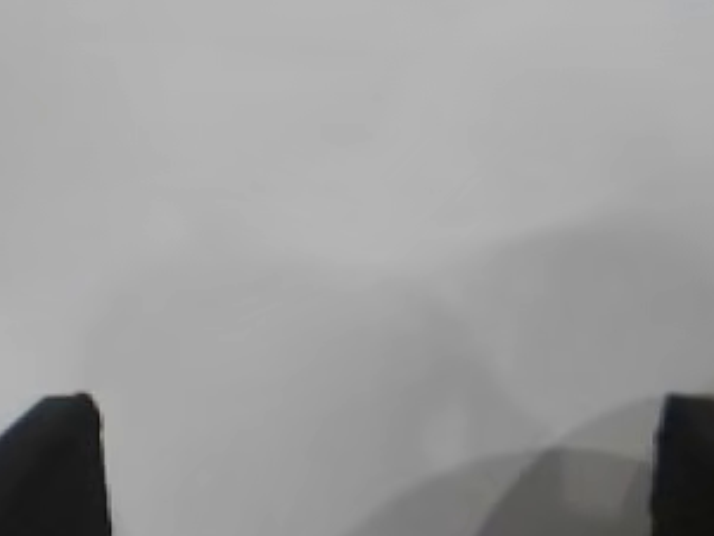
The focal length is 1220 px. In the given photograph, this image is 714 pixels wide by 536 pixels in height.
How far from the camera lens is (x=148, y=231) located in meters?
0.280

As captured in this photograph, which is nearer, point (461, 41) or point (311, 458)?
point (311, 458)

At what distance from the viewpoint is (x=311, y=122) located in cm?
31.2

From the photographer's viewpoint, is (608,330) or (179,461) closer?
(179,461)

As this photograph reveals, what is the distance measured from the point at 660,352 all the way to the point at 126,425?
159mm

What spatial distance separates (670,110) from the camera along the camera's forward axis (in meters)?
0.379

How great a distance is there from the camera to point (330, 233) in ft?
0.994

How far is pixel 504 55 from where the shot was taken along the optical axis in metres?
0.353

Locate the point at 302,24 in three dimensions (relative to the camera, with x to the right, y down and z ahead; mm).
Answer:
(-14, -67, 321)

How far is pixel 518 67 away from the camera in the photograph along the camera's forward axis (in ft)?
1.163

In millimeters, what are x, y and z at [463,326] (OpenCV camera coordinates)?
(29, 15, 312)

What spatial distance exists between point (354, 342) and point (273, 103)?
0.217 feet

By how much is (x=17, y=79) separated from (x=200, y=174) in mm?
48

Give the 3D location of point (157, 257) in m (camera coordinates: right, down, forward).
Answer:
(-0.046, -0.003, 0.278)

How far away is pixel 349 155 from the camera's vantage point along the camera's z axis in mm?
314

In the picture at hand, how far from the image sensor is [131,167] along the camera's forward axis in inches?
11.14

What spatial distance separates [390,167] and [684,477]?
0.215 m

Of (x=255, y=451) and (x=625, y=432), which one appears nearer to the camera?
(x=255, y=451)

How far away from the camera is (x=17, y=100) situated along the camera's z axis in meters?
0.275

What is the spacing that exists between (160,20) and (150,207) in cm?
5.2

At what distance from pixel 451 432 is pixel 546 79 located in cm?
12.0
